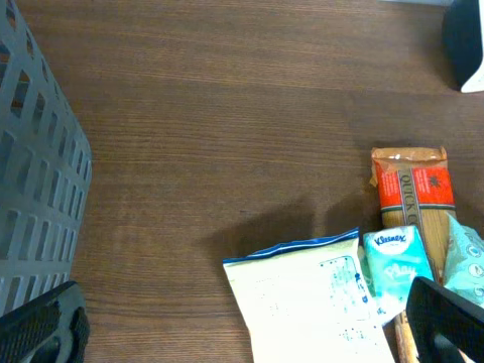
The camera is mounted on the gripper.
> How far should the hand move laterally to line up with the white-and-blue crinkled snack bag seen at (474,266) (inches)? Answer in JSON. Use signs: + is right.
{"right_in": 8.6}
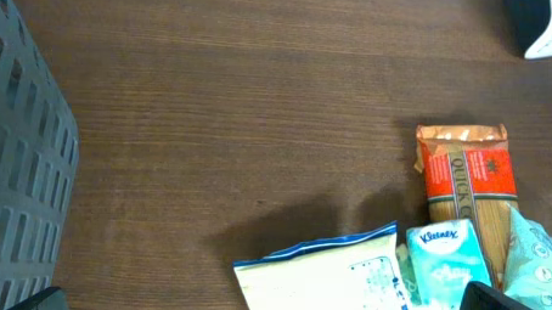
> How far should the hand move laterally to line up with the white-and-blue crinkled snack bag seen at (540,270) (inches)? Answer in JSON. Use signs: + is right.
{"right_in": 8.6}
